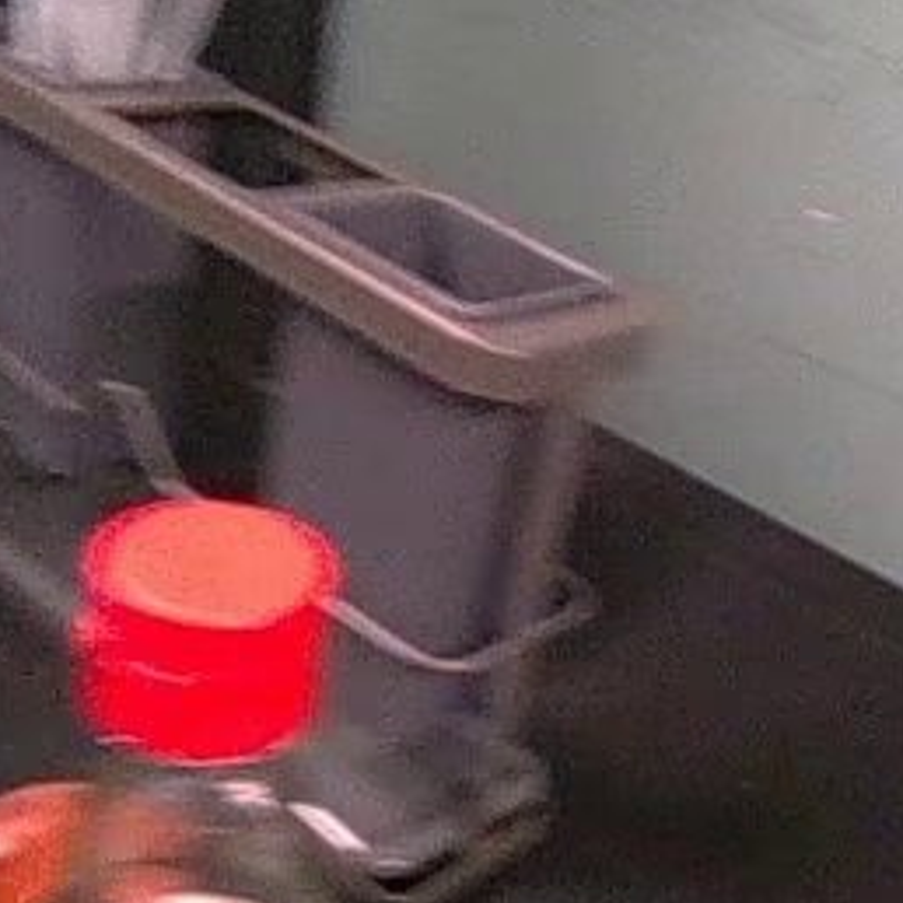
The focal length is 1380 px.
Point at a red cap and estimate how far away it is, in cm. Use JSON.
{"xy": [204, 589], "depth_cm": 16.4}
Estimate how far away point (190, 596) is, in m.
0.162
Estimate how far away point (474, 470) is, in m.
0.311
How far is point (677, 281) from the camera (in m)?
0.937
